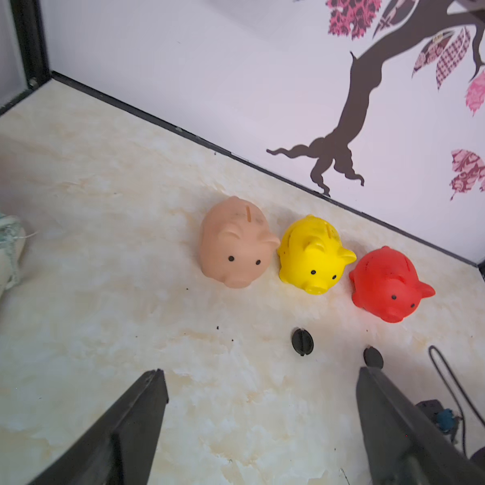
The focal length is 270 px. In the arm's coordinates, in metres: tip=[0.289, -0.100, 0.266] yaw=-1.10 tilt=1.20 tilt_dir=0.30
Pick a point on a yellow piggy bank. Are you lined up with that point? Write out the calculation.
Yellow piggy bank: at (314, 256)
Spot straight below the gripper: (158, 446)
Gap right in the picture ≈ 0.160 m
Gap up in the picture ≈ 0.205 m
Picture right, in the arm's axes = (cos(yaw), sin(yaw)) = (cos(-1.10), sin(-1.10)) = (0.454, -0.891)
Picture up, in the arm's axes = (-sin(yaw), cos(yaw)) = (0.891, 0.454)
Move = gap right × picture right + gap up × picture up = 0.160 × (0.454, -0.891) + 0.205 × (0.891, 0.454) = (0.255, -0.049) m
New position = tip + move = (0.289, -0.100) + (0.255, -0.049) = (0.544, -0.149) m
Distance to move = √(0.255² + (-0.049)²) = 0.260 m
Lined up (within 0.02 m)? 0.260 ≥ 0.02, so no
